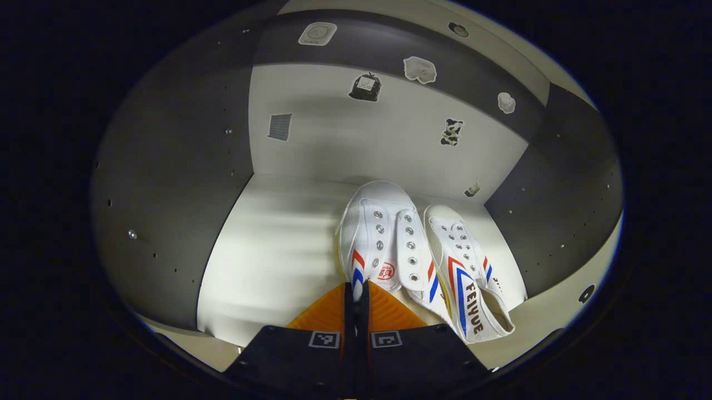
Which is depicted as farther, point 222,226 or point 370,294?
point 222,226

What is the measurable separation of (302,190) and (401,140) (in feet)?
0.533

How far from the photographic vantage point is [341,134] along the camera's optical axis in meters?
0.212

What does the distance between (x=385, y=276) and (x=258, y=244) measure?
0.143m

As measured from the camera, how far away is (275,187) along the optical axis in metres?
0.242

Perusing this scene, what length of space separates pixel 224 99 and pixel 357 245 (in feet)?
0.700

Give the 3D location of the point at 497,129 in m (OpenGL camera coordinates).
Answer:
(0.232, 0.135, -0.196)

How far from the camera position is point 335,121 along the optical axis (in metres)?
0.198

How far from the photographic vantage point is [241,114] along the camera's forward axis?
158mm

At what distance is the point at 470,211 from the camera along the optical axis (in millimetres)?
308

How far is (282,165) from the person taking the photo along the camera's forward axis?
0.793 feet

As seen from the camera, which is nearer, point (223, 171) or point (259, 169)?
point (223, 171)

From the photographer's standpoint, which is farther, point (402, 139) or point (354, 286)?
point (402, 139)

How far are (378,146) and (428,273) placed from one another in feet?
0.610

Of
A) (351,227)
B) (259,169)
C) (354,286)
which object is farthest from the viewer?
(259,169)

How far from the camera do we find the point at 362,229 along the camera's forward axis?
0.547 feet

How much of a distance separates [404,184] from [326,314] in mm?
252

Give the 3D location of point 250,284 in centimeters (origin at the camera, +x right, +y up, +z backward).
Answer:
(-10.5, -9.4, -13.9)

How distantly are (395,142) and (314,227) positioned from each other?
167mm

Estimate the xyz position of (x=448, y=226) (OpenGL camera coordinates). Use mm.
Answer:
(127, -37, -216)

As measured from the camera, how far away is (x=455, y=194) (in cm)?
31.6

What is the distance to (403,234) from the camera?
17.3 cm

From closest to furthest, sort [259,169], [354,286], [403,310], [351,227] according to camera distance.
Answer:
[403,310] → [354,286] → [351,227] → [259,169]
